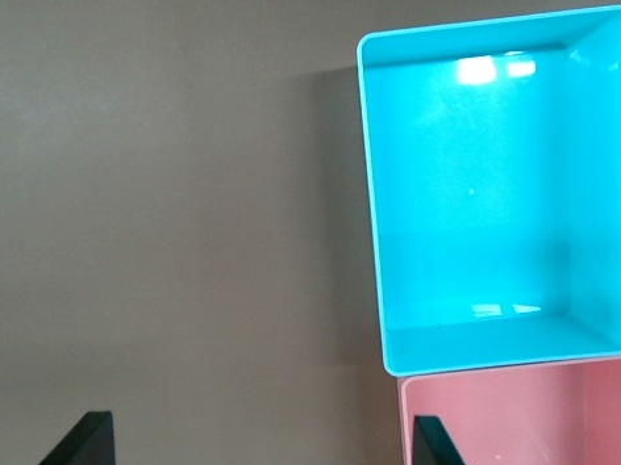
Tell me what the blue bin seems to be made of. The blue bin seems to be made of shiny plastic.
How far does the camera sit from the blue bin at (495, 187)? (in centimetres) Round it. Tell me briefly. The camera is 57 cm from the blue bin at (495, 187).
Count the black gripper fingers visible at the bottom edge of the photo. Two gripper fingers
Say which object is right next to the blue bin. A pink bin is right next to the blue bin.
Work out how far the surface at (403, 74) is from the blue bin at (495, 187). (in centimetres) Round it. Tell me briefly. 16 cm
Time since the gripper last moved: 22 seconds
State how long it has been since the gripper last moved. It has been 22 seconds since the gripper last moved.
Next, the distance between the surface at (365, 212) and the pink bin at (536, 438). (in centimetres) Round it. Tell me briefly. That's roughly 35 cm.
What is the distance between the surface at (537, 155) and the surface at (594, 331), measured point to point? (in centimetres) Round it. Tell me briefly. Best guess: 20 cm.
